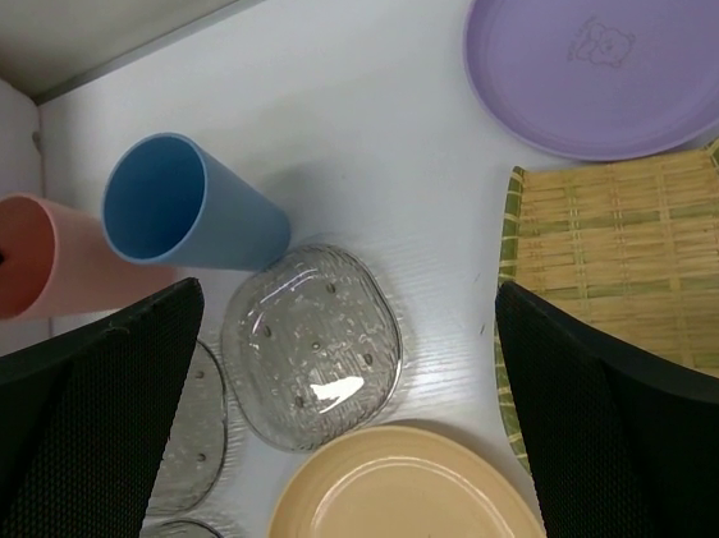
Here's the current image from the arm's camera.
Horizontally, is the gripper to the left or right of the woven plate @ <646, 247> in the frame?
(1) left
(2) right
1
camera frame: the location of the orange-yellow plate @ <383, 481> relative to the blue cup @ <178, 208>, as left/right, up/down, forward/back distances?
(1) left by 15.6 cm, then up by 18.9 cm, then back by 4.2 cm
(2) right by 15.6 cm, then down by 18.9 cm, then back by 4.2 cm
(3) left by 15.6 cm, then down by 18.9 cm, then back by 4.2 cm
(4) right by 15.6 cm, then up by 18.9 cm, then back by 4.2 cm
2
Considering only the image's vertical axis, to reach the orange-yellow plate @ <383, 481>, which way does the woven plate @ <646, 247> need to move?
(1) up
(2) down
2
